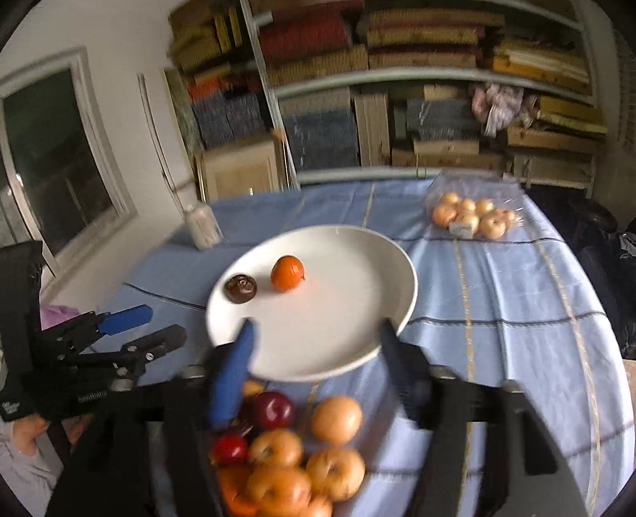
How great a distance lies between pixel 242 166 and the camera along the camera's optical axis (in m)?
1.348

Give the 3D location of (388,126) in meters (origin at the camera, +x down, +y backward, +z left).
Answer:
(-0.677, -1.138, -0.364)

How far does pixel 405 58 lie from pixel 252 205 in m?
0.998

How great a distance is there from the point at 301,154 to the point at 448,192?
1117 millimetres

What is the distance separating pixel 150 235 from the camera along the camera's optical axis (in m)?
1.260

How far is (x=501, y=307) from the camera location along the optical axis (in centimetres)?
23.9

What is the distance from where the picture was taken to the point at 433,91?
94.5 cm

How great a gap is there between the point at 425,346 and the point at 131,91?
69.14 inches

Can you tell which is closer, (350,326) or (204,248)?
(350,326)

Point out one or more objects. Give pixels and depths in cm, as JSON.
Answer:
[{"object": "blue checked tablecloth", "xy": [506, 302], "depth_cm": 24.1}]

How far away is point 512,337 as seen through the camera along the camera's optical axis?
20.3cm

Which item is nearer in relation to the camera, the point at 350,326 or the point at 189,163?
the point at 350,326

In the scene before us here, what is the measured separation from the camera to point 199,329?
12.47 inches

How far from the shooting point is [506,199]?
29.9 cm

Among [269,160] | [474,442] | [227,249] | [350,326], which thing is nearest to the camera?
[474,442]

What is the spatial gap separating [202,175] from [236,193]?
0.291m

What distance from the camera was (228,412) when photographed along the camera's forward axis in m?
0.071

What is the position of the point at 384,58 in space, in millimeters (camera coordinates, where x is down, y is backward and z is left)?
(-929, -880, -313)
